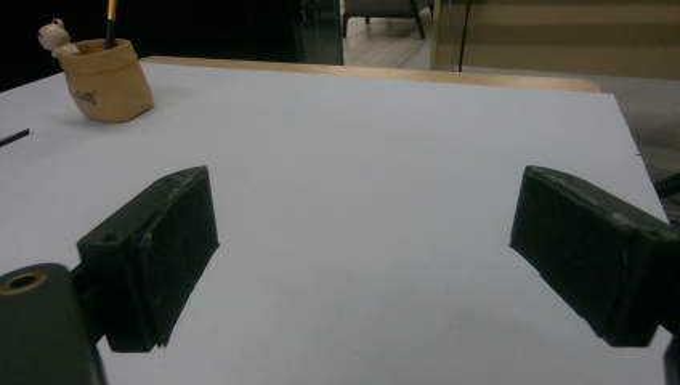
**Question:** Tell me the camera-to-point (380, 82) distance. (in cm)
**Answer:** 43.3cm

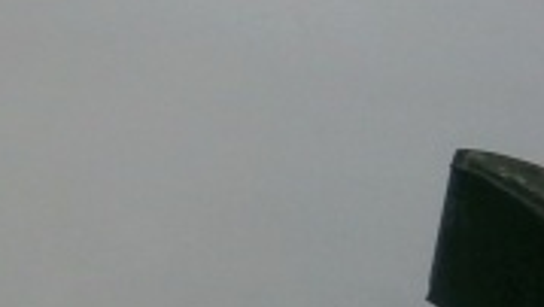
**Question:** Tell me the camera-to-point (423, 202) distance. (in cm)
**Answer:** 22.4cm

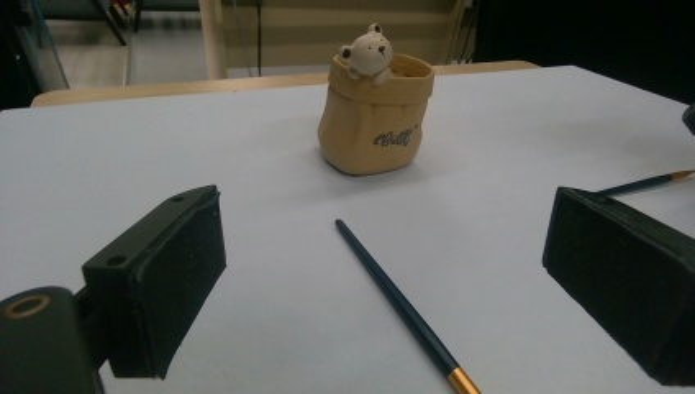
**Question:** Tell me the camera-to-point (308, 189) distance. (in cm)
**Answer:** 25.8cm

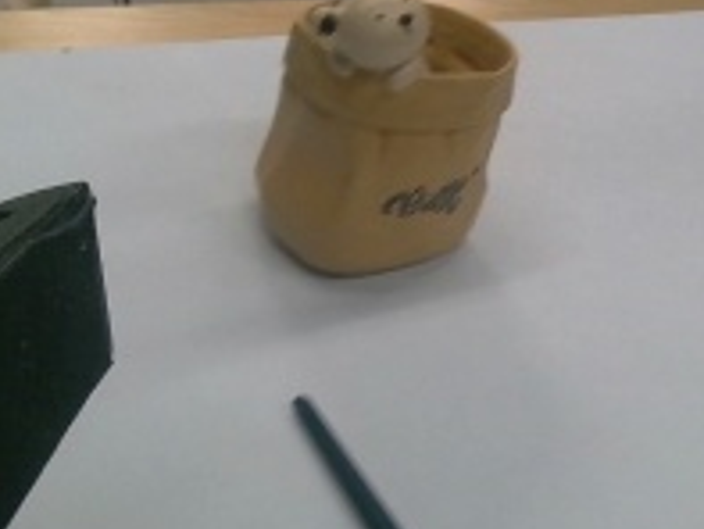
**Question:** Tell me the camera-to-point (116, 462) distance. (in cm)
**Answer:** 20.4cm

